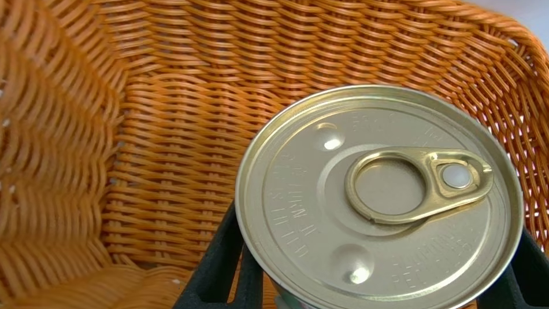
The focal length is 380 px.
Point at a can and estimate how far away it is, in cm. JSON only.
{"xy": [380, 194], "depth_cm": 9.3}
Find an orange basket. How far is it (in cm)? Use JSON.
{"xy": [123, 86], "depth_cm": 21.7}
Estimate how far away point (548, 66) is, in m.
0.235
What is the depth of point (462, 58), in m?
0.247
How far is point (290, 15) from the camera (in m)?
0.211
